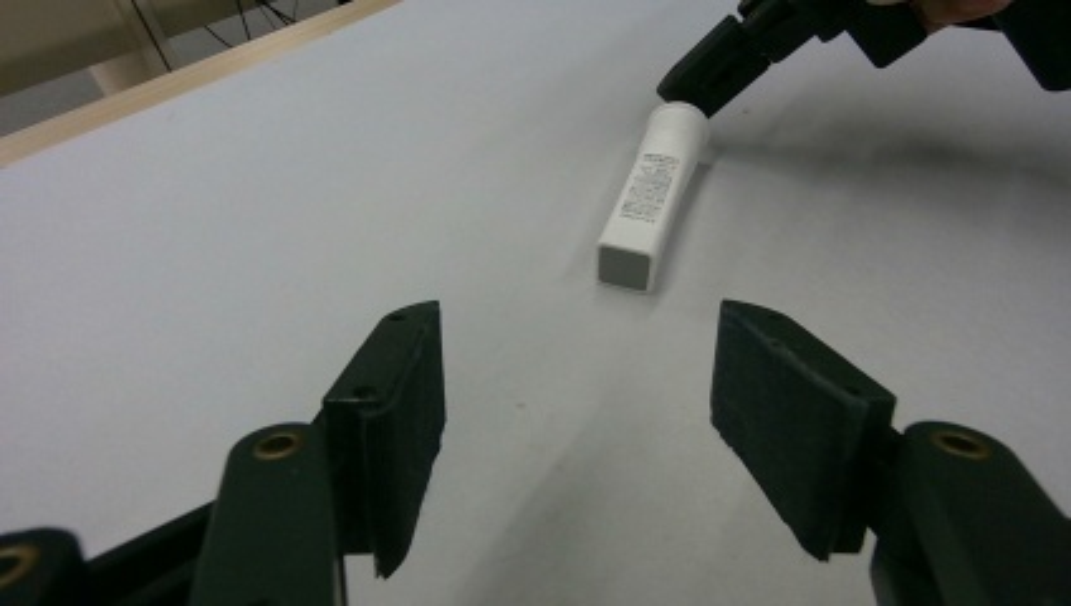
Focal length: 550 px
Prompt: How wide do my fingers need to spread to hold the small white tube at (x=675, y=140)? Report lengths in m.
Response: 0.020 metres

